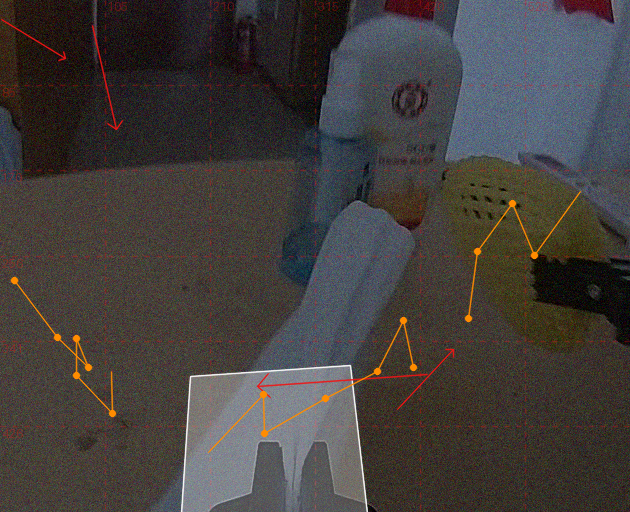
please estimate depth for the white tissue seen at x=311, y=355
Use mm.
127 mm
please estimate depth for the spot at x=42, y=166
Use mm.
1590 mm
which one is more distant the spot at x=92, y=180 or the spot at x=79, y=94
the spot at x=79, y=94
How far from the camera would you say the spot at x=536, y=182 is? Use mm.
207 mm
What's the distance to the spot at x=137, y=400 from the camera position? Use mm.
207 mm
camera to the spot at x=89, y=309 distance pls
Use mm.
253 mm
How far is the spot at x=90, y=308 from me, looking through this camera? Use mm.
253 mm
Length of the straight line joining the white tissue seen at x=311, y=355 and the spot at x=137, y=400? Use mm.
115 mm
